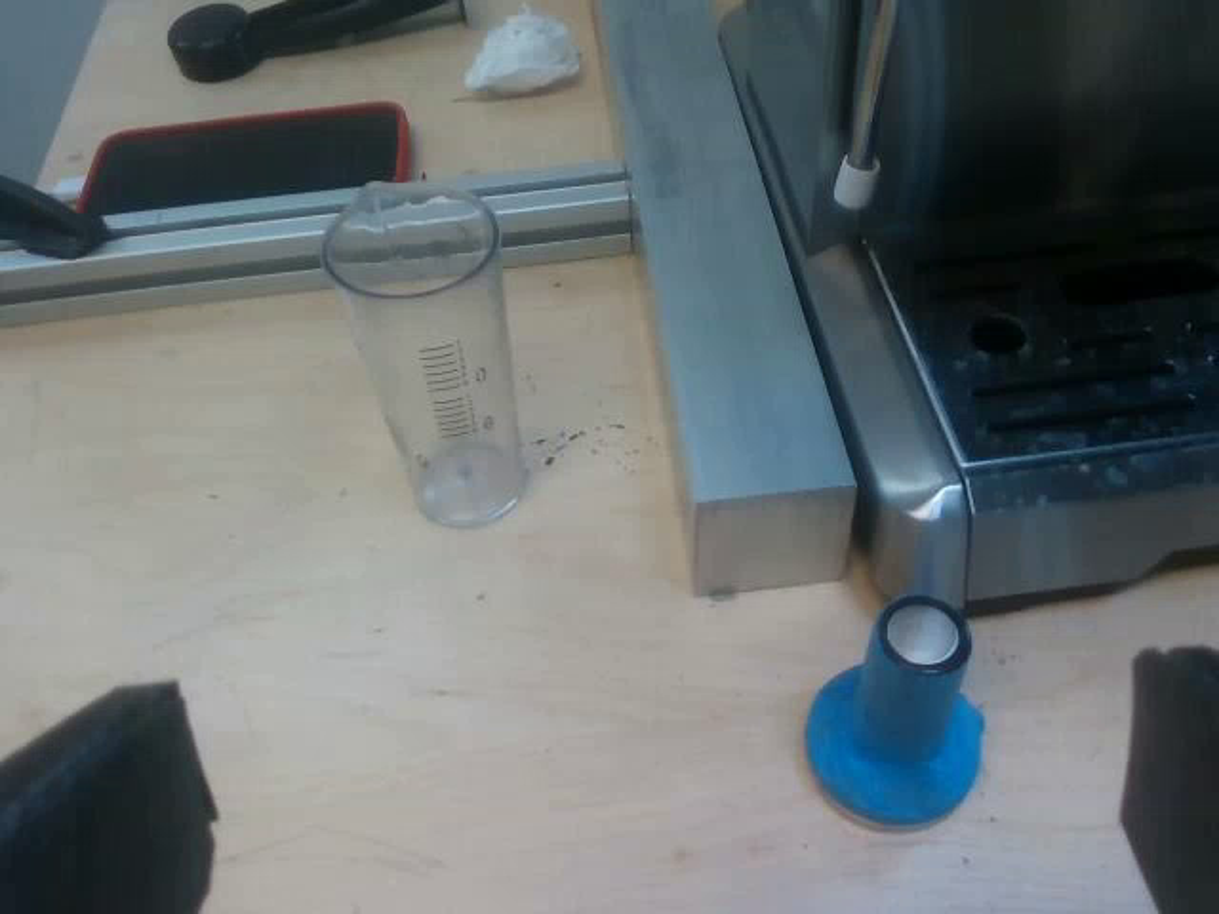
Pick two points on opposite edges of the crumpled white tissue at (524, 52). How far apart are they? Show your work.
Actual size ≈ 5.2 cm
Opposite edges: (477, 52), (579, 52)
Size in the image = 579 − 477 = 102 px
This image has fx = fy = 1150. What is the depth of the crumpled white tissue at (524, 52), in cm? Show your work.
Distance from the camera = focal length × actual size / size in the image = 1150 × 5.2 / 102 = 58.6 cm
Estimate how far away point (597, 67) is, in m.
0.61
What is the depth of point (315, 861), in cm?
33.8
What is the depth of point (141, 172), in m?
0.54
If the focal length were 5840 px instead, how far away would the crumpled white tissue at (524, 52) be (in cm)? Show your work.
Distance from the camera = focal length × actual size / size in the image = 5840 × 5.2 / 102 = 297.7 cm
